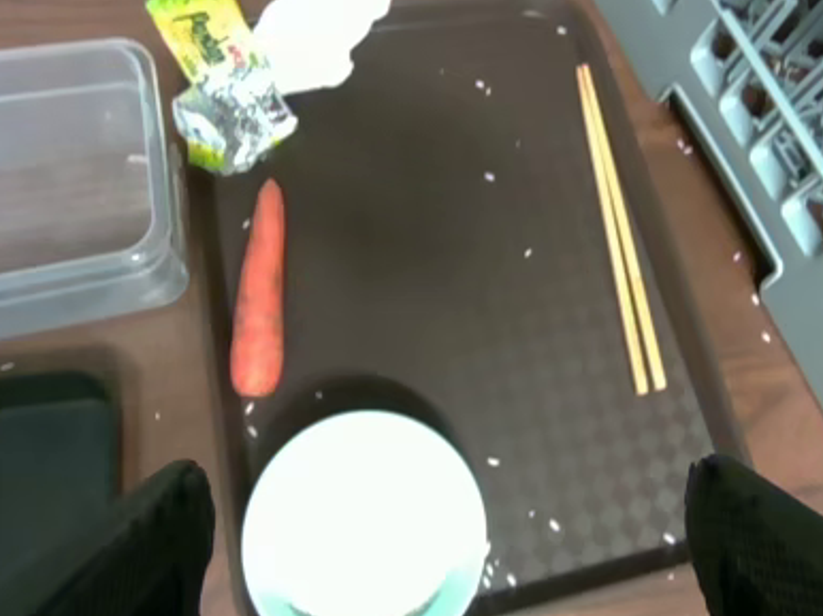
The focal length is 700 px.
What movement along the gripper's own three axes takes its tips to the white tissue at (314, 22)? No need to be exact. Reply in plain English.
95 millimetres left, 2 millimetres up and 426 millimetres forward in the gripper frame.
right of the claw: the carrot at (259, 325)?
no
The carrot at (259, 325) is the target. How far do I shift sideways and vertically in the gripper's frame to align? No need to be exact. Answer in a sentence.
The in-plane displacement from the gripper axis to the carrot at (259, 325) amounts to 109 millimetres left and 140 millimetres down.
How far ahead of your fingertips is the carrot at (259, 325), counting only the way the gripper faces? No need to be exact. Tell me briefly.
Something like 263 millimetres.
